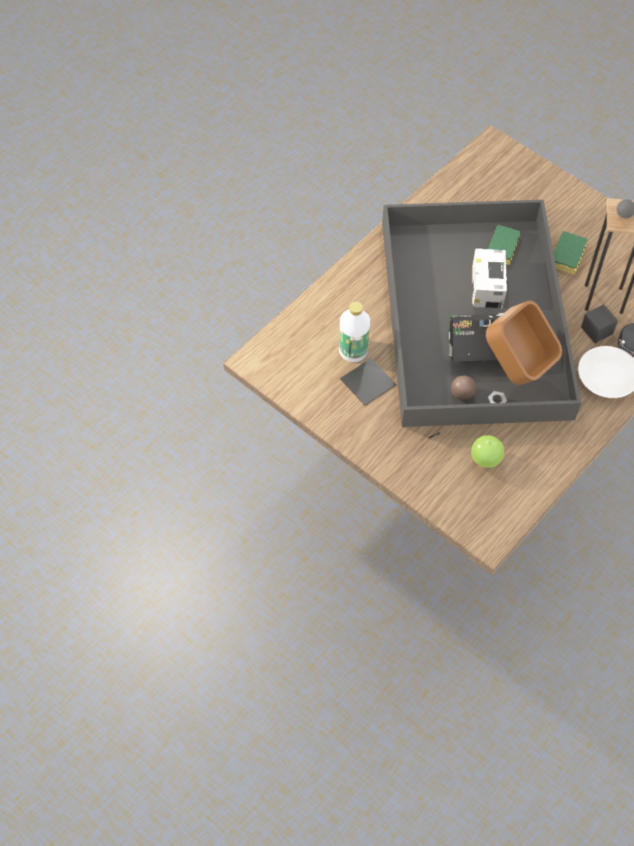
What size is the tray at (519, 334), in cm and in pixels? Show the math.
Physical size: about 16.4 cm
Edge pixels: (506, 312), (542, 373)
Size in pixels = sqrt((542 - 506)^2 + (373 - 312)^2) = 71 px
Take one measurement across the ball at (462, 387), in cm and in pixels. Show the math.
Physical size: about 5.5 cm
Edge pixels: (451, 387), (475, 387)
Size in pixels = 475 - 451 = 24 px
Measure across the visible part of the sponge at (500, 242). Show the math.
Physical size: about 6.1 cm
Edge pixels: (492, 239), (515, 248)
Size in pixels = sqrt((515 - 492)^2 + (248 - 239)^2) = 25 px
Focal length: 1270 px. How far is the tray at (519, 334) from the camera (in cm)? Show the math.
Depth = focal length * physical size / size in pixels = 1270 * 16.4 / 71 = 293.4 cm
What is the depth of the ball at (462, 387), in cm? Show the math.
Depth = focal length * physical size / size in pixels = 1270 * 5.5 / 24 = 291.0 cm
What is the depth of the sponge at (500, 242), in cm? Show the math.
Depth = focal length * physical size / size in pixels = 1270 * 6.1 / 25 = 309.9 cm
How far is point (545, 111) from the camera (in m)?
4.31
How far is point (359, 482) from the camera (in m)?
3.56
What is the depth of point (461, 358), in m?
2.94
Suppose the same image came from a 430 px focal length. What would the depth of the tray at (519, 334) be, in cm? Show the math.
Depth = focal length * physical size / size in pixels = 430 * 16.4 / 71 = 99.3 cm
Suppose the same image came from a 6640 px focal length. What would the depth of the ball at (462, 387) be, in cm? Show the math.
Depth = focal length * physical size / size in pixels = 6640 * 5.5 / 24 = 1521.7 cm
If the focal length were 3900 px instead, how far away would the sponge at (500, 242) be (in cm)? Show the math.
Depth = focal length * physical size / size in pixels = 3900 * 6.1 / 25 = 951.6 cm
